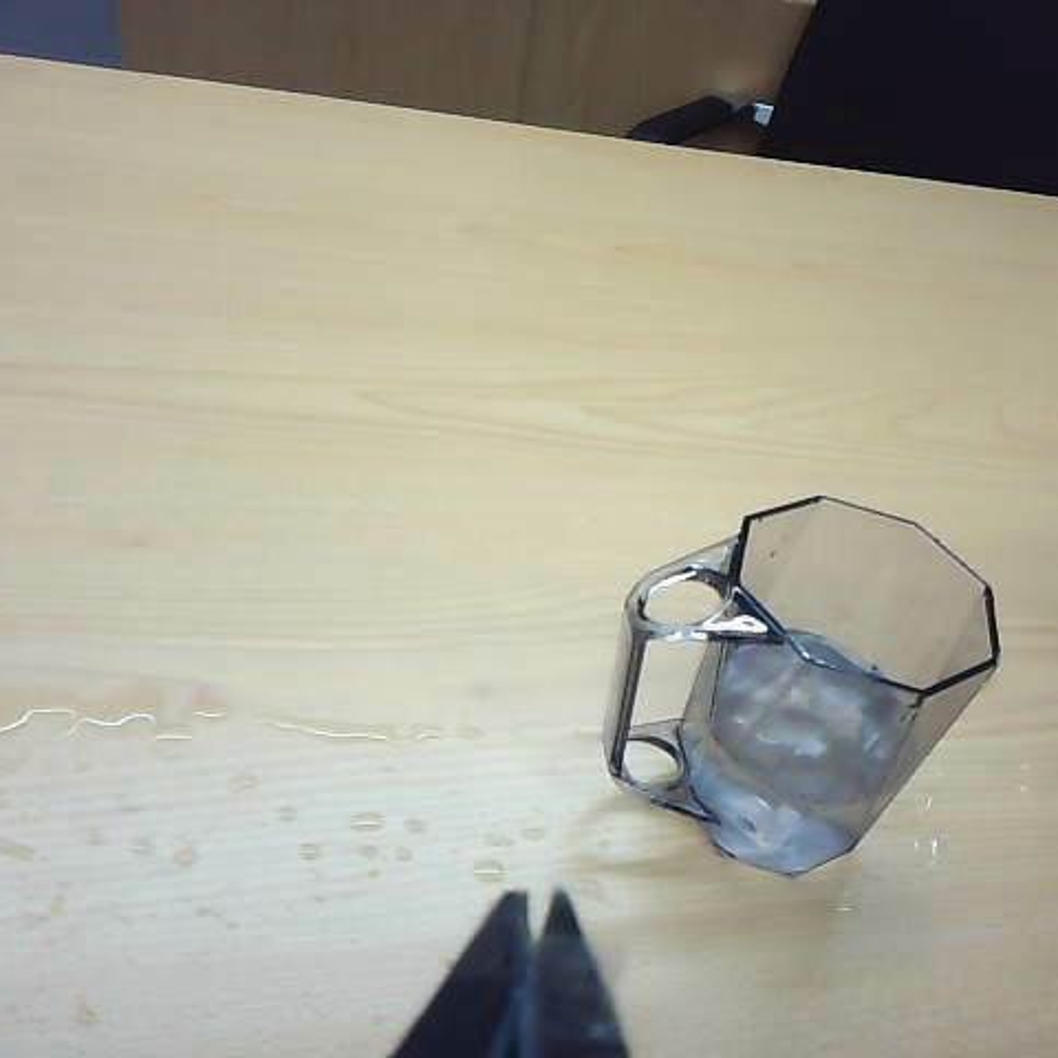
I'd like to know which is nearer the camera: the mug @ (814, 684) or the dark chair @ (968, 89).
the mug
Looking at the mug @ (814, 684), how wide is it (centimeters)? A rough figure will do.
approx. 9 cm
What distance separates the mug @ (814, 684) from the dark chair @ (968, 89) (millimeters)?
approx. 1345 mm
